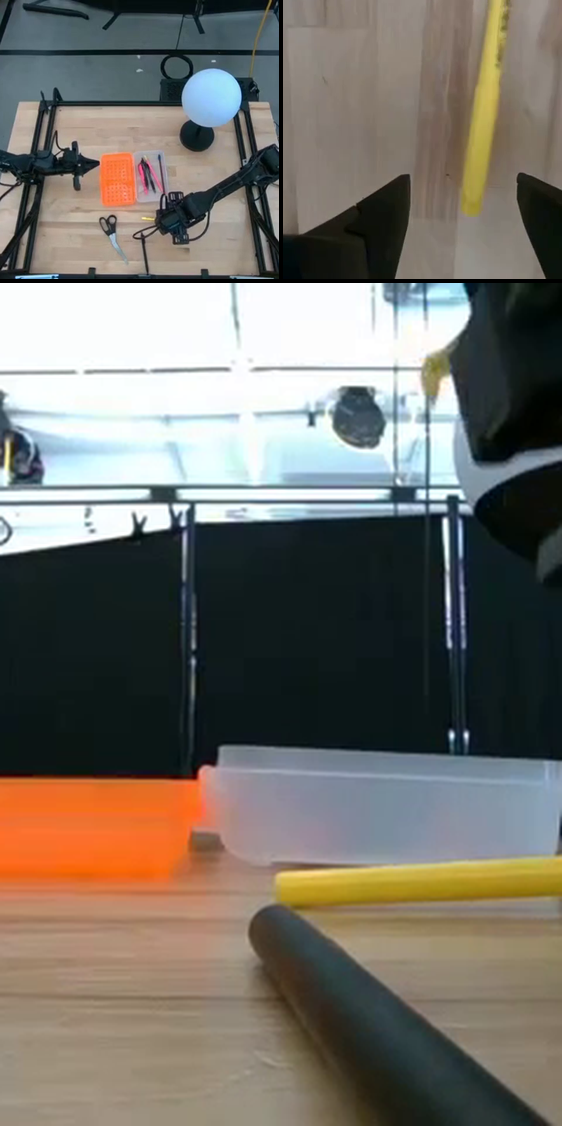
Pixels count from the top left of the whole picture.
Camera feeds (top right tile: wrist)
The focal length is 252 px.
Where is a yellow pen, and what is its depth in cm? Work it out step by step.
Pixel: (484, 109)
Opposite edges: (473, 106), (497, 109)
Span in the image = √((497 - 473)² + (109 - 106)²) = 24 px
True span ≈ 1.2 cm
Depth = focal length × true span / span in the image = 252 × 1.2 / 24 = 12.6 cm
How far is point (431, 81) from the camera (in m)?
0.129
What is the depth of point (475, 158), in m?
0.120
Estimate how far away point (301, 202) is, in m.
0.145
